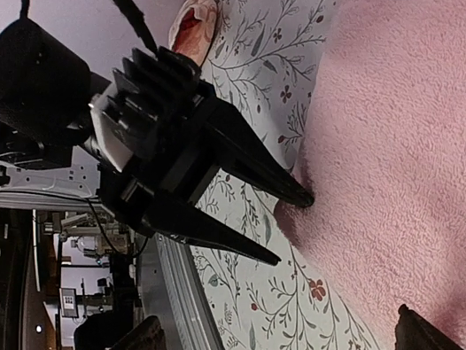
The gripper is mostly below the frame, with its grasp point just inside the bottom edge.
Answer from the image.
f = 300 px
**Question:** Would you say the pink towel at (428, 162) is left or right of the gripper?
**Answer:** Right.

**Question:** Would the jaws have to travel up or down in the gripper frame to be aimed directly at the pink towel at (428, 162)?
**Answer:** Up.

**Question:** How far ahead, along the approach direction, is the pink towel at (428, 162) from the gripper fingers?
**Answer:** 4.2 cm.

